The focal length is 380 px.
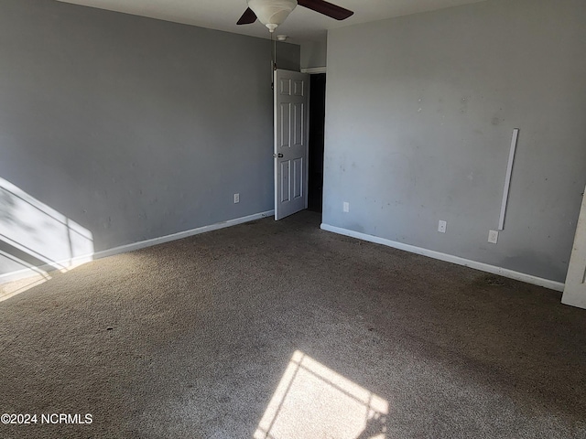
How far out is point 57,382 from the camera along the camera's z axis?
6.64 ft

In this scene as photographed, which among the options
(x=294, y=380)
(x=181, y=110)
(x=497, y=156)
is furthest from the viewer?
(x=181, y=110)

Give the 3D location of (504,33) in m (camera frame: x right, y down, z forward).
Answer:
(1.66, -1.47, 3.01)

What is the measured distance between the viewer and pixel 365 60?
3.89 meters

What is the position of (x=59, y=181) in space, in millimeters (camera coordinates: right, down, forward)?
(-2035, -332, 3346)

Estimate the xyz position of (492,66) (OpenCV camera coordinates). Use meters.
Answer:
(1.62, -1.25, 3.12)

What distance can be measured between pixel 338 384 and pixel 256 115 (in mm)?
3609

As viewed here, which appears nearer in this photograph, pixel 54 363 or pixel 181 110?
pixel 54 363

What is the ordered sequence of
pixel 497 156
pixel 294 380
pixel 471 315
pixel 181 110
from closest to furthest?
pixel 294 380, pixel 471 315, pixel 497 156, pixel 181 110

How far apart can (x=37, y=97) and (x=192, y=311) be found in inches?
85.3

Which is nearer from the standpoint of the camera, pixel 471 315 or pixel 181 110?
pixel 471 315

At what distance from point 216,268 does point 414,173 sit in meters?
2.12

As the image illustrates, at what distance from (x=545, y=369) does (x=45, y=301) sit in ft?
11.1

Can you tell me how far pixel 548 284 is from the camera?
315cm

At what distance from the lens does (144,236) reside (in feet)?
13.2

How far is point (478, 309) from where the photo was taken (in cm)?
282

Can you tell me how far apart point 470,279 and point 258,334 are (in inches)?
76.8

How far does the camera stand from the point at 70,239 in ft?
11.5

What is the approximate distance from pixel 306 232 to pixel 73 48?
2888mm

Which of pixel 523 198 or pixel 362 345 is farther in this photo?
pixel 523 198

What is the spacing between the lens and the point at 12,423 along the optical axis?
176cm

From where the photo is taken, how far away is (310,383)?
2049 mm

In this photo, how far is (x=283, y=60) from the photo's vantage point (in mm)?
4926
